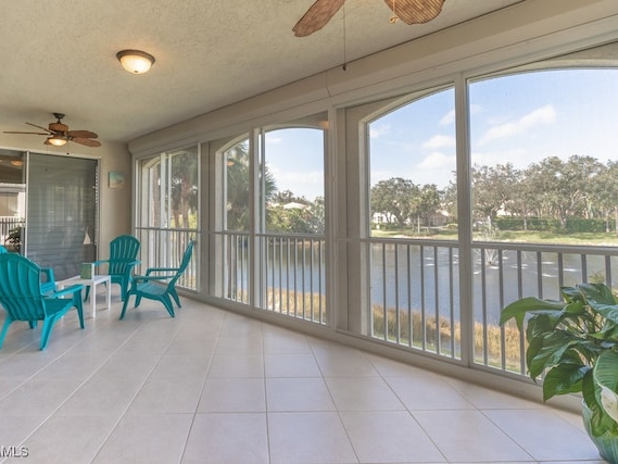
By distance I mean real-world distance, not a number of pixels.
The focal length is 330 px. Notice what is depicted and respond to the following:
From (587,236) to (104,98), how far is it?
497cm

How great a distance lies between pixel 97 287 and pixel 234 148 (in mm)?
3558

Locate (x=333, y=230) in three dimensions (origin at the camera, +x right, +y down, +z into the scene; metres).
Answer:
(0.25, -0.01, 3.35)

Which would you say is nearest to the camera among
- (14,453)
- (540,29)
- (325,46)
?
(14,453)

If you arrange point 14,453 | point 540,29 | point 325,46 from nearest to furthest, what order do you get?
point 14,453
point 540,29
point 325,46

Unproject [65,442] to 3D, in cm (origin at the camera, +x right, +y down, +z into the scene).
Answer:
(-131, 113, 171)

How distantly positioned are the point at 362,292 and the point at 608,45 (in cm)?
253

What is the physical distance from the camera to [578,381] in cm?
158

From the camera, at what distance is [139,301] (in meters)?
4.29

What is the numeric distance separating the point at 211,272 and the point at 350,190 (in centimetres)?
258

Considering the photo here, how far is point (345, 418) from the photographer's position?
1.99 metres

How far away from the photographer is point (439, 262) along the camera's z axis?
9.42ft

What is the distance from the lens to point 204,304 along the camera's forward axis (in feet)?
15.4

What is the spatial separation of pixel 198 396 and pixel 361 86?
2.91 metres

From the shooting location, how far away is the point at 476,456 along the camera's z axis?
1689 millimetres

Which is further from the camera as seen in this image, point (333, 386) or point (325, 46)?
point (325, 46)

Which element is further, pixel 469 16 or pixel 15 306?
pixel 15 306

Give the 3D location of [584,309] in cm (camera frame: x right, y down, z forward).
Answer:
(140, 39, 169)

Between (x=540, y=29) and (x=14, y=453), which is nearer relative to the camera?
(x=14, y=453)

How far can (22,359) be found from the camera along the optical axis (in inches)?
107

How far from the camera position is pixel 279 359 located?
286 centimetres

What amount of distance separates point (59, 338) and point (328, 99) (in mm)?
3648

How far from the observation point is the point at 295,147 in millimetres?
3827
